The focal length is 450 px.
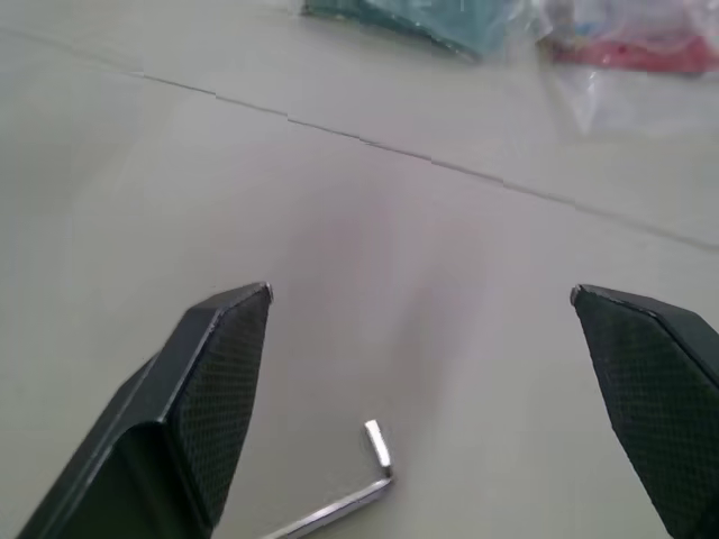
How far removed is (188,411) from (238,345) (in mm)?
19

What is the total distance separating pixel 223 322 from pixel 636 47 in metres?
0.416

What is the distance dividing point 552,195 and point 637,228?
5.0cm

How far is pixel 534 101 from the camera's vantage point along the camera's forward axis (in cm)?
31.2

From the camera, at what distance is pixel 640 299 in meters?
0.080

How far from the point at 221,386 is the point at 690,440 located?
0.231 feet

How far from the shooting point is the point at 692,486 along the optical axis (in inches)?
2.48

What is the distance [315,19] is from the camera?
0.360 meters

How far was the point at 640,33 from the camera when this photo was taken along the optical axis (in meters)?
0.355

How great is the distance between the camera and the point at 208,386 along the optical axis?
0.066m

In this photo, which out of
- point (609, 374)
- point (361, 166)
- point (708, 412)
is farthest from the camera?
point (361, 166)

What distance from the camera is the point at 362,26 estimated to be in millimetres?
357

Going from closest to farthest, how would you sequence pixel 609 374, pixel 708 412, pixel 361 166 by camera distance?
pixel 708 412
pixel 609 374
pixel 361 166

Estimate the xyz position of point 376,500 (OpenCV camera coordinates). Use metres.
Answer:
(0.008, 0.080, 0.152)

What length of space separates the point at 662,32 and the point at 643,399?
16.06 inches

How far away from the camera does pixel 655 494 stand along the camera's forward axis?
2.77 inches

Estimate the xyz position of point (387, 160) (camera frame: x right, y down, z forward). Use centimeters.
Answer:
(2.1, -6.6, 27.1)

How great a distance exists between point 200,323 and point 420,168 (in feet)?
0.717

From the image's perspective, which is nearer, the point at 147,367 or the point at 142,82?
the point at 147,367

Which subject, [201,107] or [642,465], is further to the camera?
[201,107]

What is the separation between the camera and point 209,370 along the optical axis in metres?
0.067

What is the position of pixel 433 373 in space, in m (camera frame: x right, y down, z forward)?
(0.032, 0.043, 0.179)
